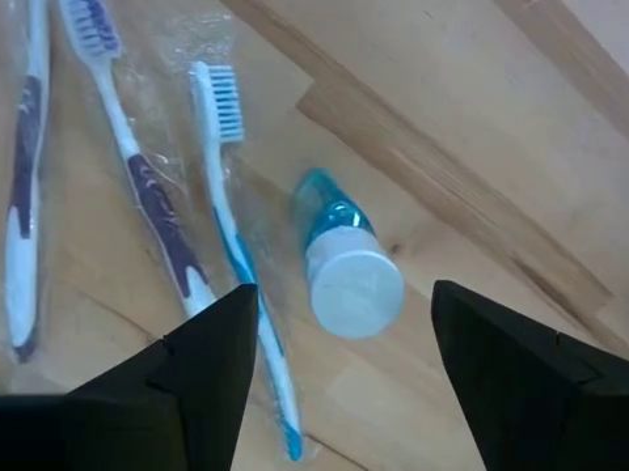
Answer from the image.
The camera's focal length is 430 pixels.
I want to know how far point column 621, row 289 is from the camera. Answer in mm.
220 millimeters
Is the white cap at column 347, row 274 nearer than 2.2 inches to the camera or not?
no
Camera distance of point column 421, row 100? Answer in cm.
17.7 centimeters
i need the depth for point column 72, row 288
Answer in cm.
18.1 centimeters
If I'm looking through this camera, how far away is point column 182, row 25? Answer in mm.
157 millimeters
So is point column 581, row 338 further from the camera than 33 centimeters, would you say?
no
